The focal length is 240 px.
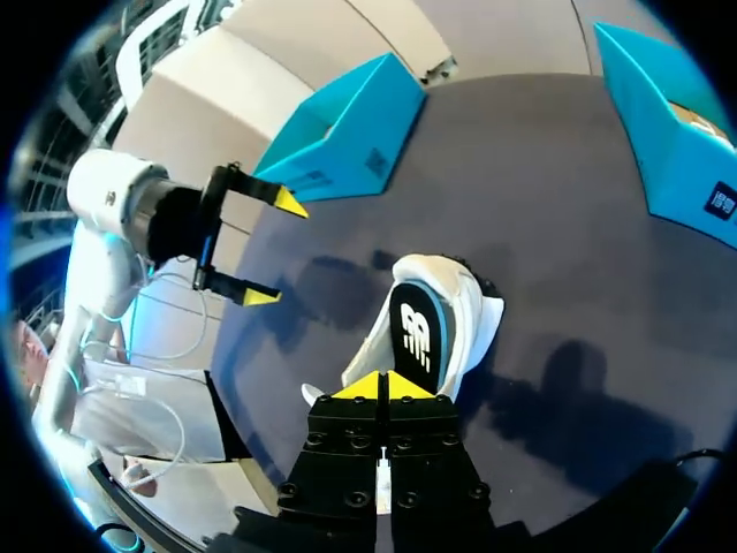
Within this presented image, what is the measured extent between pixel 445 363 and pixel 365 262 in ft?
0.773

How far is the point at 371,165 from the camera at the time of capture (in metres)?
0.361

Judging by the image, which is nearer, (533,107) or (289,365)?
(533,107)

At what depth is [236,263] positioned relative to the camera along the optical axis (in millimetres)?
1693

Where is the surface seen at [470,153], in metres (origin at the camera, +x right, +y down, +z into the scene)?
(0.130, -0.196, 0.314)

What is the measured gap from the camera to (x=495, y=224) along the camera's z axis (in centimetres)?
26.3

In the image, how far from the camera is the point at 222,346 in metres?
0.656

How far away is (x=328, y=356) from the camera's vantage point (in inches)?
14.03

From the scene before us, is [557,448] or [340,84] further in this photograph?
[340,84]

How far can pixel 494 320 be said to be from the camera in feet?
0.735

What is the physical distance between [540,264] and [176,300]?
2.133 meters

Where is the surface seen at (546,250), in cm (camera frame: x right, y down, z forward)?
(17.5, -3.5, 21.8)

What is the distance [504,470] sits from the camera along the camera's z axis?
170 mm

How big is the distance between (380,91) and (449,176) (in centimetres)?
21.1

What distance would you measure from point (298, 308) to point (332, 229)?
0.162m

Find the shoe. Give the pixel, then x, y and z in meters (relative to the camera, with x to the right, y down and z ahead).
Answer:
(432, 328), at (0.035, 0.033, 0.172)

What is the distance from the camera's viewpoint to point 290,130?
56.3 cm

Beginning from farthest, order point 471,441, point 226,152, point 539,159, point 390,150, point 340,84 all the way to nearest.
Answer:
point 226,152 → point 340,84 → point 390,150 → point 539,159 → point 471,441
